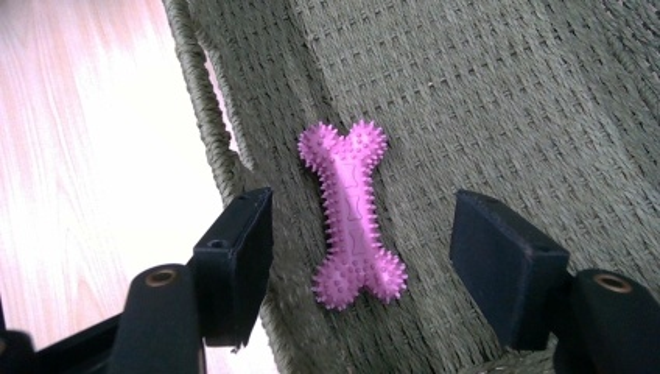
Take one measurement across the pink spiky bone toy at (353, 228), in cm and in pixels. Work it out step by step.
True size ≈ 9.5 cm
Edge pixels: (343, 136), (360, 290)
Size in the image = √((360 − 343)² + (290 − 136)²) = 155 px
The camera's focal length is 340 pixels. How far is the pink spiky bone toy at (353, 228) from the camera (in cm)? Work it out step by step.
Depth = focal length × true size ÷ size in the image = 340 × 9.5 ÷ 155 = 20.8 cm
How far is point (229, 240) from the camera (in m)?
0.072
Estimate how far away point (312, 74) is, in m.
0.260
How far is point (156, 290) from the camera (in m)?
0.063
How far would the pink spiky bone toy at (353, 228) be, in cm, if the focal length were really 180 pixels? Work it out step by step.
Depth = focal length × true size ÷ size in the image = 180 × 9.5 ÷ 155 = 11.0 cm
